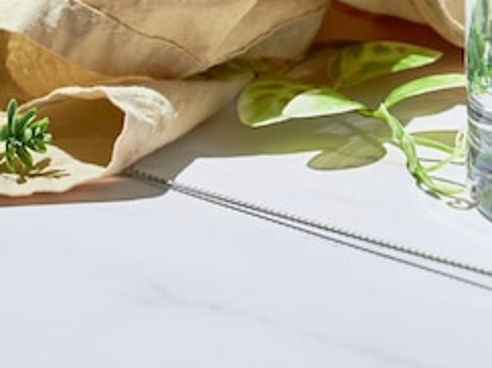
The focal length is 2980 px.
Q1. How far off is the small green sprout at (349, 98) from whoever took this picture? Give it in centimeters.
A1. 79.0 cm

